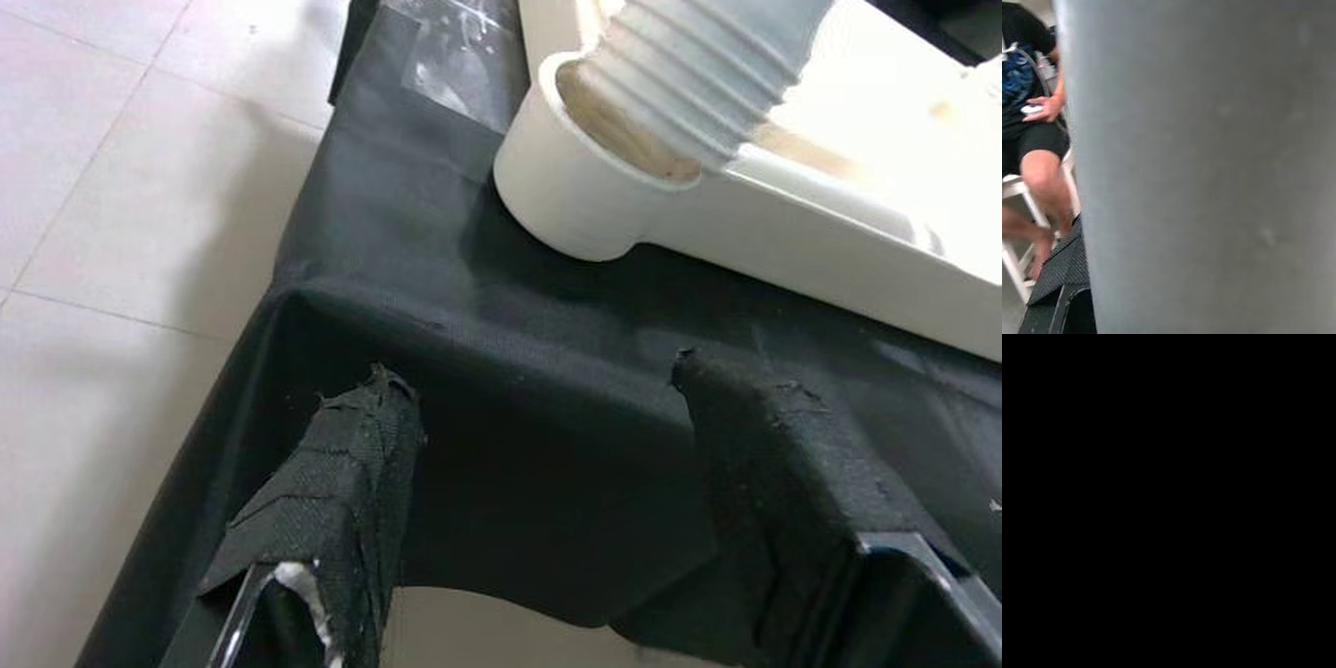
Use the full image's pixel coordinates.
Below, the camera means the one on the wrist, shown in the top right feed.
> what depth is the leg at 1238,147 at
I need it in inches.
That's 1.8 in.
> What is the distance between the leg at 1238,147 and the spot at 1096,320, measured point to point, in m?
It's about 0.044 m.
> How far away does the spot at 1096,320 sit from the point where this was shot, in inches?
Roughly 2.5 in.
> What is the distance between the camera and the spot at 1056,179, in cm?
Around 95.3 cm.
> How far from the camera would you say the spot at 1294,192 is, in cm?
It's roughly 4.8 cm from the lens.
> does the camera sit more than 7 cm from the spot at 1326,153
No
